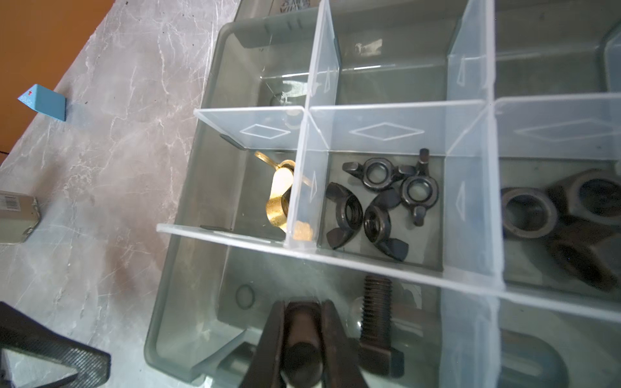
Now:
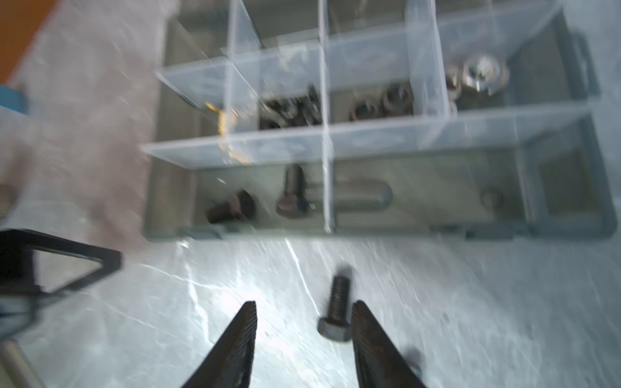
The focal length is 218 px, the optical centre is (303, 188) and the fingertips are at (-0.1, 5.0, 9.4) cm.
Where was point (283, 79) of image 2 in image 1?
[379, 135]
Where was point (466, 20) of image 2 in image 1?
out of view
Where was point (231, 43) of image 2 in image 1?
[309, 77]
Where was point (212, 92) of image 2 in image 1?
[266, 136]
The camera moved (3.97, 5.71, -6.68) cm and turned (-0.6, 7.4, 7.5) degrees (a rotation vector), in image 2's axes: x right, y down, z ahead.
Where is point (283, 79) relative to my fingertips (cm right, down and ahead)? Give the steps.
Match in image 1: (379, 135)
Lens distortion: small
Corrected for the turn = (379, 135) rotated by (0.6, -7.4, -7.5) degrees = (341, 127)
Disparity in x = 341 - 283 = 58 px
Pixels from centre = 341 - 303 = 38 px
Depth = (focal length * move right - pixels from centre * move ahead) / disparity = (218 * 3.97 - 38 * (-6.68)) / 58 = (865.46 - (-253.84)) / 58 = 1119.3 / 58 = 19.3 cm
Right of the camera ≈ -1.8 cm
Down from the camera ≈ -9.0 cm
From the fingertips = (right, down, depth) - fingertips = (-1.8, -9.0, 19.3) - (-0.1, 5.0, 9.4) = (-1.7, -14.0, 9.9) cm
Is that point where the fingertips would close? no
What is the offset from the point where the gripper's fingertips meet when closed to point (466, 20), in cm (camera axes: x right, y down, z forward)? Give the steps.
Match in image 1: out of view, so can't triangulate
Depth ≈ 13.7 cm
Right of the camera ≈ 10.3 cm
Down from the camera ≈ -9.9 cm
From the fingertips = (right, down, depth) - fingertips = (10.3, -9.9, 13.7) - (-0.1, 5.0, 9.4) = (10.4, -14.9, 4.3) cm
Is that point where the fingertips would close? no
